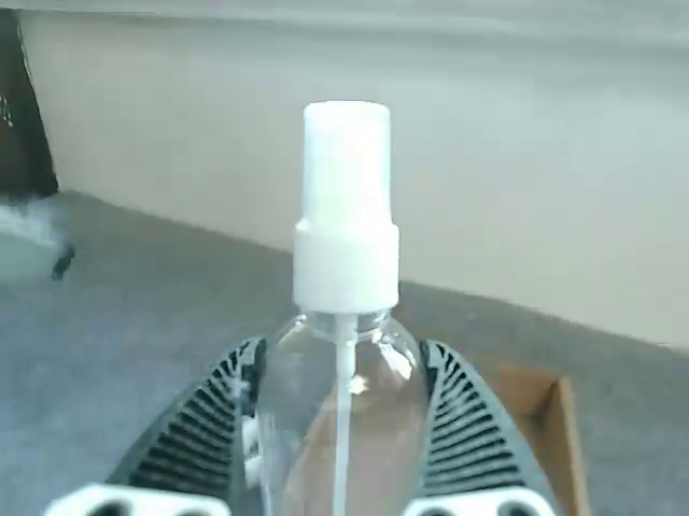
Would you say the bottle located at column 343, row 447 or the surface at column 76, row 223 is farther from the camera? Answer in JSON.
=> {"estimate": "surface at column 76, row 223"}
closest to cam between the surface at column 431, row 185 and the surface at column 265, row 233? Answer in JSON.
=> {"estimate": "surface at column 431, row 185"}
Estimate the camera's range to the surface at column 207, row 276. Use mm. Answer in JSON.
=> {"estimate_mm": 502}
